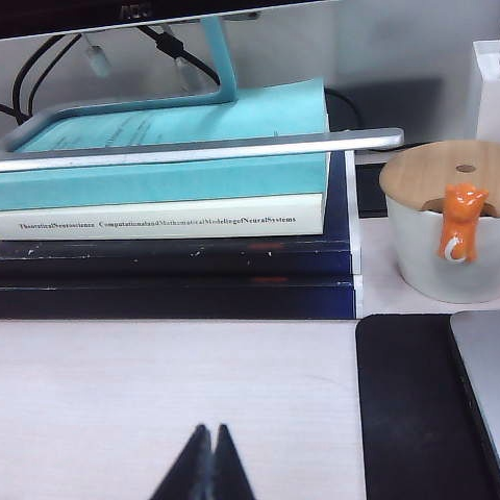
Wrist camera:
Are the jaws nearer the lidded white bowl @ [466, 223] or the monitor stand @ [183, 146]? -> The lidded white bowl.
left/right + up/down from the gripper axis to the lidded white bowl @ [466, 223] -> 11.7 cm right, then 4.2 cm down.
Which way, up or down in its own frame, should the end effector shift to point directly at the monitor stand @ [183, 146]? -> Down.
